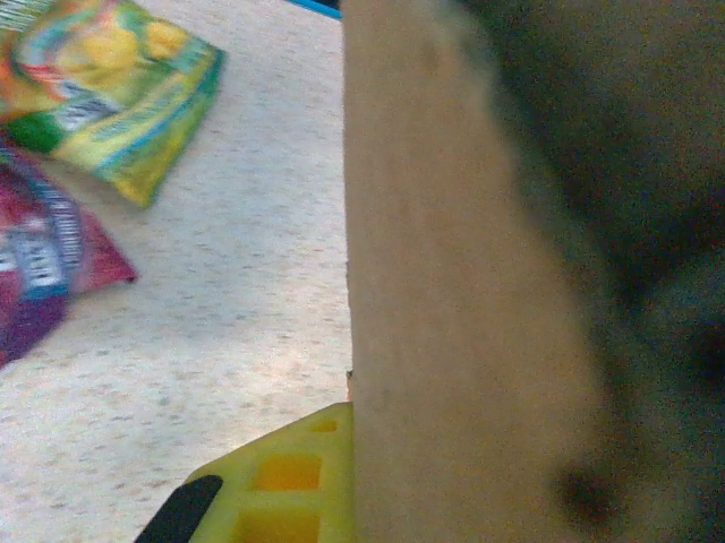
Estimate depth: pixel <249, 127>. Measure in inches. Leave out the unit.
12.8

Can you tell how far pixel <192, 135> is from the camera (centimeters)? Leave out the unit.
29.8

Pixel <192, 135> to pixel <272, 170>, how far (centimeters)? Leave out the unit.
5.8

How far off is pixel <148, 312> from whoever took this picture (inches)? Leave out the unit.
9.4

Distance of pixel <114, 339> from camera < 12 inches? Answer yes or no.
yes

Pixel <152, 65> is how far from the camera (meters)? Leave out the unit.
0.264

